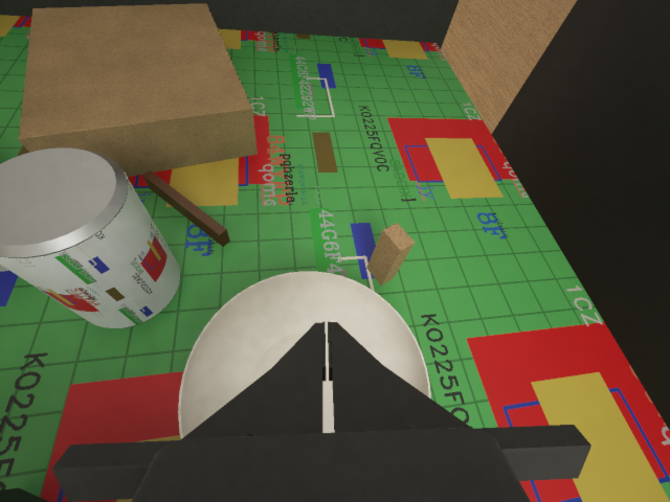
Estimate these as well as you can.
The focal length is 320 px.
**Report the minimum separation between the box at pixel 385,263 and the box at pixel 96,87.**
17.8 centimetres.

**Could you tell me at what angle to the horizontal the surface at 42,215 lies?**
0 deg.

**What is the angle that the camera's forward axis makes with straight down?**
33 deg.

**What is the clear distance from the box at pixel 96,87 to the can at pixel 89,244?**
8.5 centimetres.

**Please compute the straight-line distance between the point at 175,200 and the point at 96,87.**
13.0 centimetres.

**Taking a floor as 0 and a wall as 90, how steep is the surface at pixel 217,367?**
40 deg.

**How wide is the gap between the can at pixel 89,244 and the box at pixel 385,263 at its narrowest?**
15.8 centimetres.

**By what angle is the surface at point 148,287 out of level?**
90 deg.

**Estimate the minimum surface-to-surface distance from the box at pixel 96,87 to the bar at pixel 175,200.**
1.7 centimetres.

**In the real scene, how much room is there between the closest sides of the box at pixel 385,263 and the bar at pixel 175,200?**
12.6 centimetres.

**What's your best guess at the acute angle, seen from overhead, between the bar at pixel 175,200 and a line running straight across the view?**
37 deg.

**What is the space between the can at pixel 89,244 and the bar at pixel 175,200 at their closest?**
3.4 centimetres.

